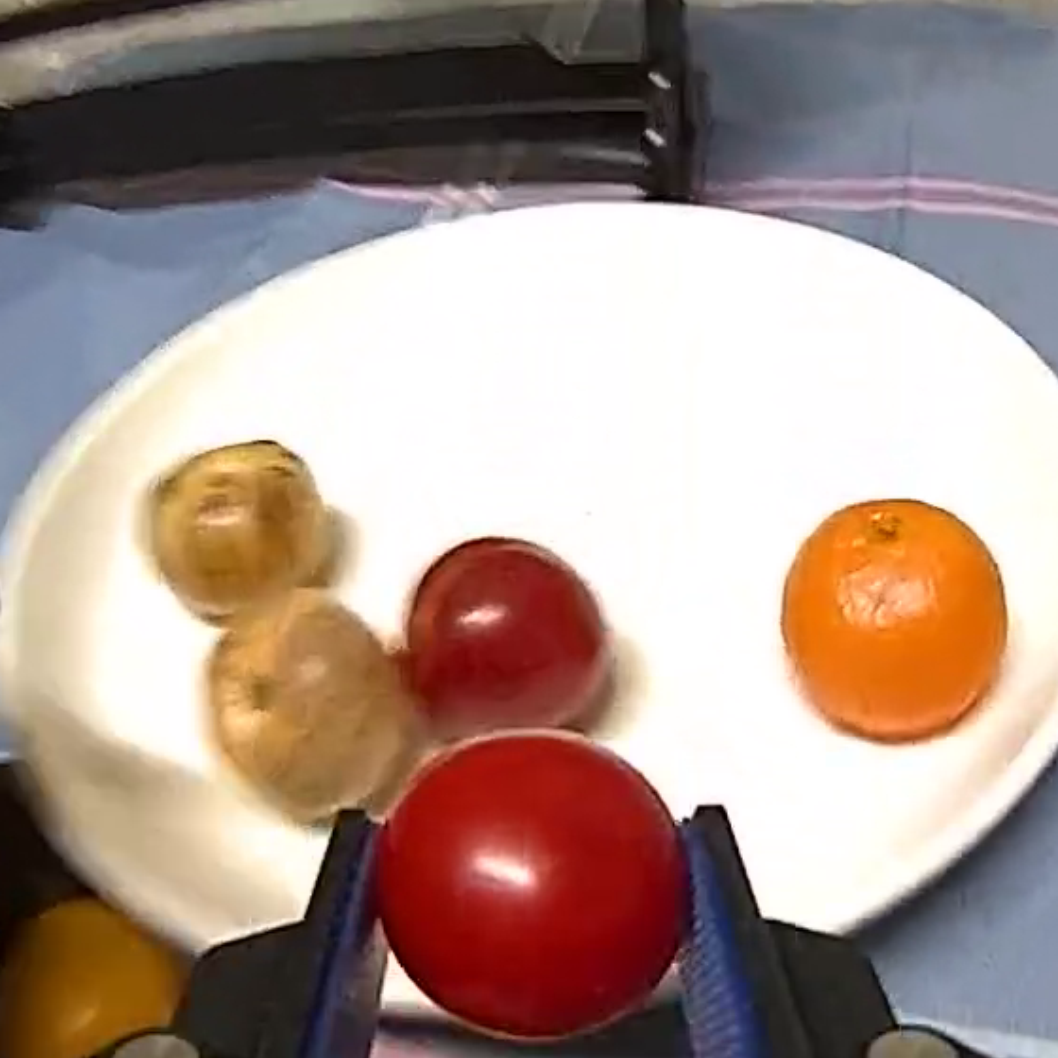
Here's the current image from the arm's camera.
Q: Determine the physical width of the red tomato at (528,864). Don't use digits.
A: three centimetres
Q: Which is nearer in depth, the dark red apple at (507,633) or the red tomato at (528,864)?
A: the red tomato
